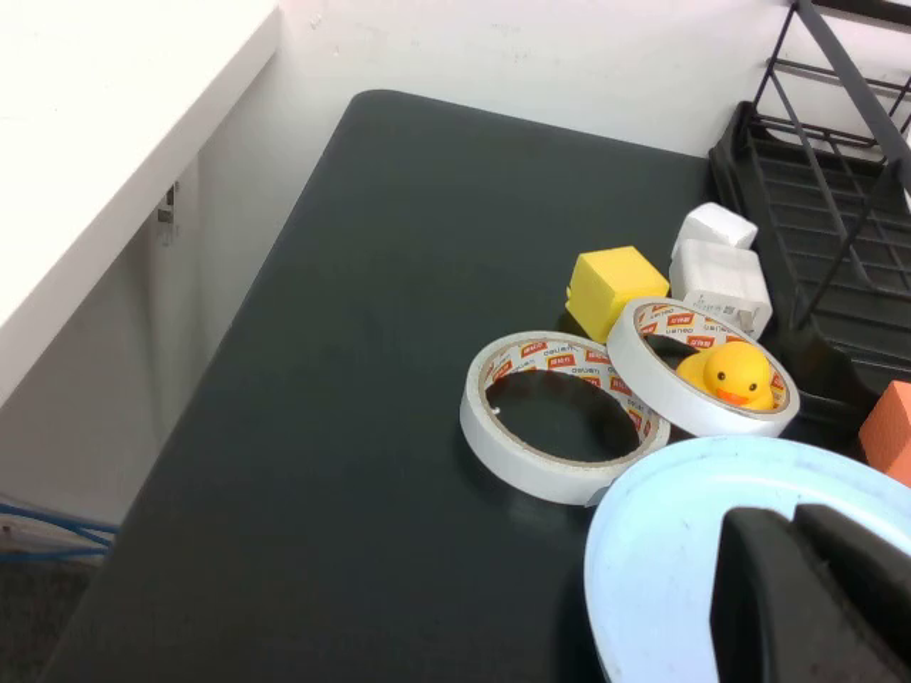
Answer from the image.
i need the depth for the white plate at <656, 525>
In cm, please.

It's roughly 37.0 centimeters from the lens.

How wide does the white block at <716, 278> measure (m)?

Somewhere near 0.059 meters.

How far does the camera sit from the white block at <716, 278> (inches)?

18.8 inches from the camera.

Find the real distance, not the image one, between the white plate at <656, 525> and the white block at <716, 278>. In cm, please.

Somewhere around 16.8 centimeters.

